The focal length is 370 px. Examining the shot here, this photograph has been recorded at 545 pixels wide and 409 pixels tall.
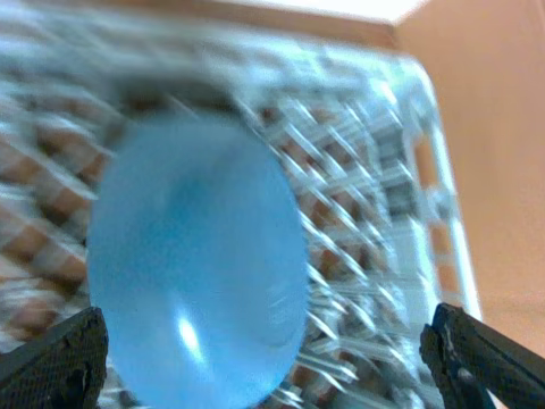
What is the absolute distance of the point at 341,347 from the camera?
384mm

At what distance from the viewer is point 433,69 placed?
0.488 m

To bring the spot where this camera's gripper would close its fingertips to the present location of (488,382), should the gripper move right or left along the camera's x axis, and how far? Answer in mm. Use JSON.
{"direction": "right", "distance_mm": 49}

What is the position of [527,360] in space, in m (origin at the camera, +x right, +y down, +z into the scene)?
(0.047, 0.029, 0.069)

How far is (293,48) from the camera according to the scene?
312mm

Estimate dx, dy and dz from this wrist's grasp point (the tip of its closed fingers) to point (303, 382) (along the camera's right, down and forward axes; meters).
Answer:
(0.033, 0.137, 0.262)

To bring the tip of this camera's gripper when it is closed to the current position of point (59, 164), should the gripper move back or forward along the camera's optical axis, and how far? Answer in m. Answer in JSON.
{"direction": "forward", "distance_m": 0.185}

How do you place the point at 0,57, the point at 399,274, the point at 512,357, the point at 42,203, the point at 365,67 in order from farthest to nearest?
the point at 399,274 → the point at 365,67 → the point at 42,203 → the point at 0,57 → the point at 512,357

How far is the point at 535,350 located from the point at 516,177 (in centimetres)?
19.9

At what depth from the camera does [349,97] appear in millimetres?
407

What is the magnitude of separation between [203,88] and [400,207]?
9.51 inches

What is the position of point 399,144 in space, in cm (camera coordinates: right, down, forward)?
(13.8, -6.5, 40.6)

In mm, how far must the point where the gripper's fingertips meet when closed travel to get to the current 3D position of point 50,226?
240

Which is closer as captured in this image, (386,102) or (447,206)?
(447,206)

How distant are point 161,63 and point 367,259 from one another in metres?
0.283

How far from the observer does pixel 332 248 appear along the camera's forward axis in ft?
1.290

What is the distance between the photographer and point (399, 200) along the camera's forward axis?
408mm

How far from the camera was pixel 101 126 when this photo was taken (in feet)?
0.965

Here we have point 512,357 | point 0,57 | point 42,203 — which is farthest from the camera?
point 42,203

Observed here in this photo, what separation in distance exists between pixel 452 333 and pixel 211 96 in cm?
30.6

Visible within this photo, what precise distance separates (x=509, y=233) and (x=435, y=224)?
0.400ft

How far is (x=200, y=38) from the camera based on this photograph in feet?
0.904

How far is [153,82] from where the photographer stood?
305 millimetres

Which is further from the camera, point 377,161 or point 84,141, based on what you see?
point 377,161

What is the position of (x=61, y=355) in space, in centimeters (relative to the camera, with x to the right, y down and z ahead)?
(-4.5, 3.2, 7.7)

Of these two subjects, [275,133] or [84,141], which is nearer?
[84,141]

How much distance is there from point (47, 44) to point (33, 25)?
0.021 m
